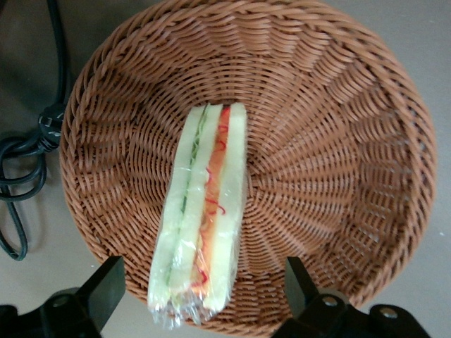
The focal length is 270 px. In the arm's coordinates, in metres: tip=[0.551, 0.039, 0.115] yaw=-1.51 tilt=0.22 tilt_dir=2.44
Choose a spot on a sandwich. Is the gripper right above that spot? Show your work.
Sandwich: at (200, 215)
Going straight down, the gripper lands at: (209, 252)
Error right in the image ≈ -0.009 m
Error up in the image ≈ 0.018 m
Image right, in the arm's axes = (cos(yaw), sin(yaw)) = (cos(-1.51), sin(-1.51)) = (0.061, -0.998)
Image up, in the arm's axes = (-sin(yaw), cos(yaw)) = (0.998, 0.061)
Move = error right × image right + error up × image up = -0.009 × (0.061, -0.998) + 0.018 × (0.998, 0.061) = (0.017, 0.010) m
Target = tip + move = (0.551, 0.039) + (0.017, 0.010) = (0.568, 0.049) m
Length of the move = √(0.017² + 0.010²) = 0.01972 m
Lined up (within 0.02 m)? 0.01972 < 0.02, so yes
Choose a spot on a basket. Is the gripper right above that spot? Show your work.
Basket: at (338, 141)
Going straight down, the gripper lands at: (209, 252)
Error right in the image ≈ 0.092 m
Error up in the image ≈ 0.052 m
Image right, in the arm's axes = (cos(yaw), sin(yaw)) = (cos(-1.51), sin(-1.51)) = (0.061, -0.998)
Image up, in the arm's axes = (-sin(yaw), cos(yaw)) = (0.998, 0.061)
Move = error right × image right + error up × image up = 0.092 × (0.061, -0.998) + 0.052 × (0.998, 0.061) = (0.058, -0.089) m
Target = tip + move = (0.551, 0.039) + (0.058, -0.089) = (0.609, -0.050) m
Length of the move = √(0.058² + (-0.089)²) = 0.106 m
Lined up (within 0.02 m)? 0.106 ≥ 0.02, so no
